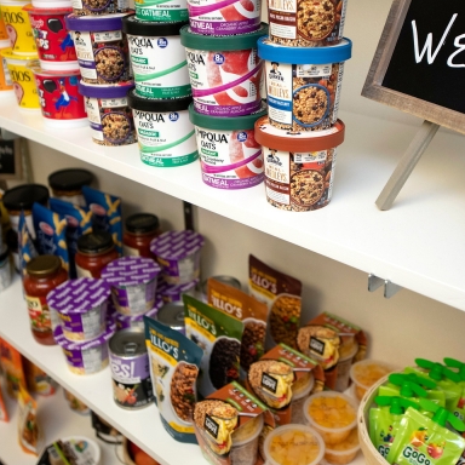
For this image, is the camera closer to point (229, 81) or not, when compared with the glass jar of pasta sauce at (38, 292)? Reply YES or NO. -> YES.
Find which of point (290, 137) and point (5, 155) lies farther from the camera. -> Point (5, 155).
How far away does point (23, 158) sit from the point where this was shot? -> 1.84 metres.
Q: distance between point (229, 81) and the glass jar of pasta sauce at (38, 292)? -> 0.67 metres.
